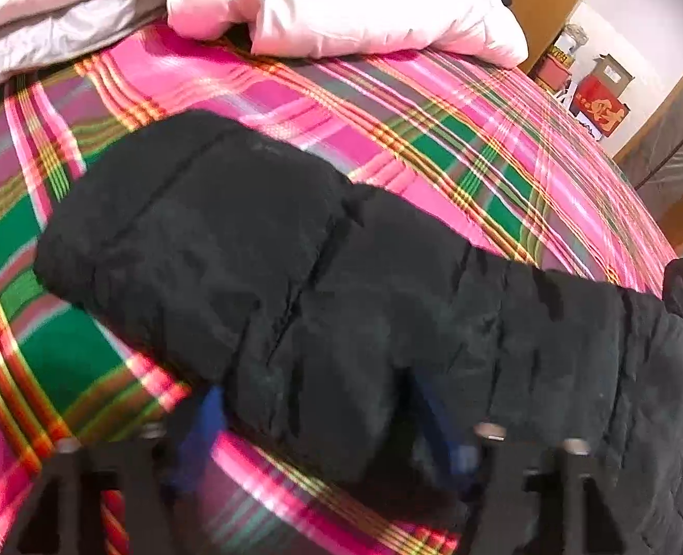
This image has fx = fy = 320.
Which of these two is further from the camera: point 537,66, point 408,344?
point 537,66
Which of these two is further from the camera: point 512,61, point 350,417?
point 512,61
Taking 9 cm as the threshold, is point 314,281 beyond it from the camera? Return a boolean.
true
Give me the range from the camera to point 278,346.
9.8 cm
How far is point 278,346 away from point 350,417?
3.2 cm
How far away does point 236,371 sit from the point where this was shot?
9.2 cm
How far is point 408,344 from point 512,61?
89.0 cm
